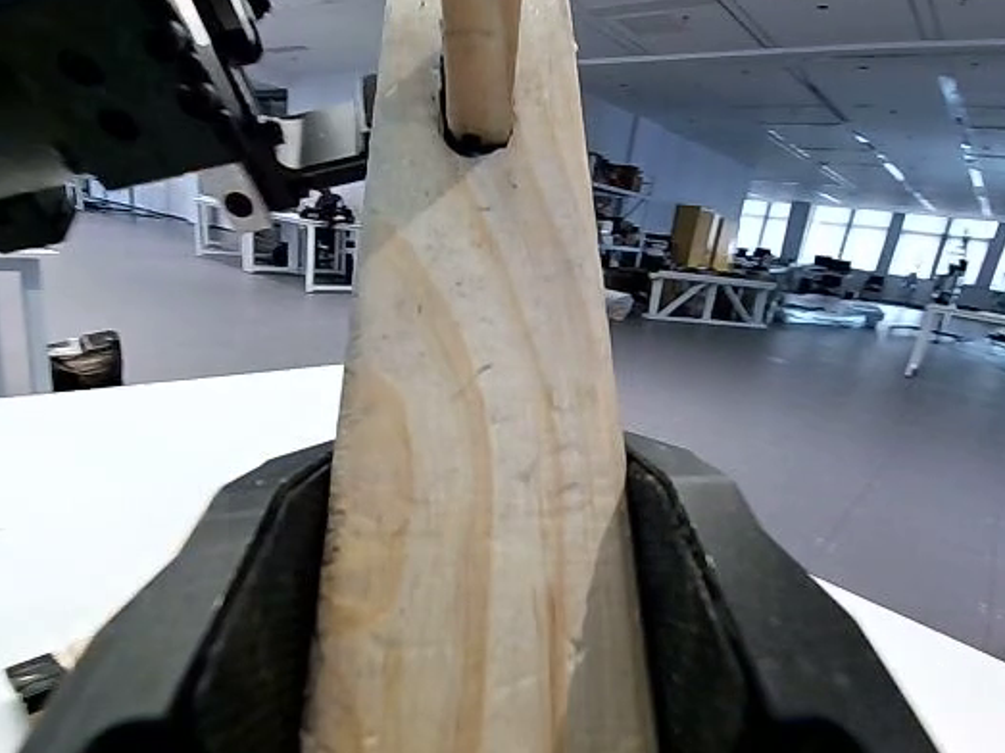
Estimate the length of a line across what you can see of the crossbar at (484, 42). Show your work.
Real span ≈ 1.0 cm
Edge pixels: (442, 42), (517, 42)
Apparent span = 517 − 442 = 75 px
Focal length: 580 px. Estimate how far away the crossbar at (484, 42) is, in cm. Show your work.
Distance from the camera = focal length × real span / apparent span = 580 × 1.0 / 75 = 7.7 cm
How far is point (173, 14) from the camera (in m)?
0.105
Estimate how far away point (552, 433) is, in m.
0.078
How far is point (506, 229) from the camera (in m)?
0.086
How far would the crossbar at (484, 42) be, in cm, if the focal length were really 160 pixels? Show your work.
Distance from the camera = focal length × real span / apparent span = 160 × 1.0 / 75 = 2.1 cm
